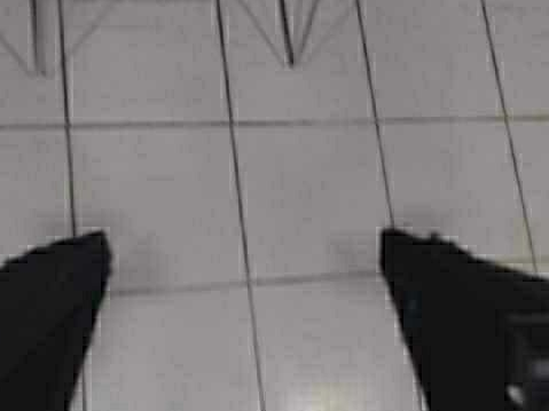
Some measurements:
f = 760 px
Question: Work out how far the spot at pixel <266, 381> is from the camera's viewpoint. Answer in a sentence.
Answer: The camera is 3.9 ft from the spot at pixel <266, 381>.

Question: Tell me how far into the scene the spot at pixel <263, 410> sits, measured from the camera. Tell me briefly.
Answer: 3.9 ft from the camera.

Question: I'm wondering how far the spot at pixel <378, 5> is from the spot at pixel <263, 410>. Tell me briefly.
Answer: About 2.5 ft apart.

Question: What's the camera's distance to the spot at pixel <378, 5>? Answer in a sentence.
Answer: It's 4.7 ft away.

Question: Where along the depth axis is the spot at pixel <385, 173>, counting from the camera? Tell me briefly.
Answer: Depth: 4.4 ft.

Question: Please tell me the depth of the spot at pixel <338, 7> as seen from the camera. Tell me briefly.
Answer: Around 4.7 ft.

Question: What depth does the camera see the spot at pixel <371, 281> at? Tell me briefly.
Answer: 4.2 ft or so.

